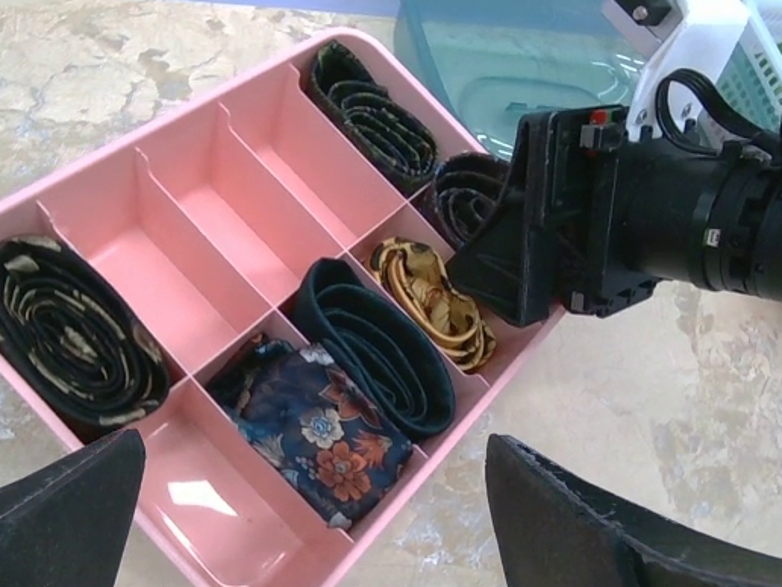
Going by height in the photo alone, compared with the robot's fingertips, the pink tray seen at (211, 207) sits higher.
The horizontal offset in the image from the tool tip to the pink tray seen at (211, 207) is 8.0 centimeters left.
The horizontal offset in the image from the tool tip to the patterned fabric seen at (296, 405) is 1.6 centimeters left.
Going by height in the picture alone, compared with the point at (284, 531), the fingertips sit higher.
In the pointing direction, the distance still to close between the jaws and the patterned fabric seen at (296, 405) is 9.9 centimeters.
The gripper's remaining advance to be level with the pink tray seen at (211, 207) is 25.8 centimeters.
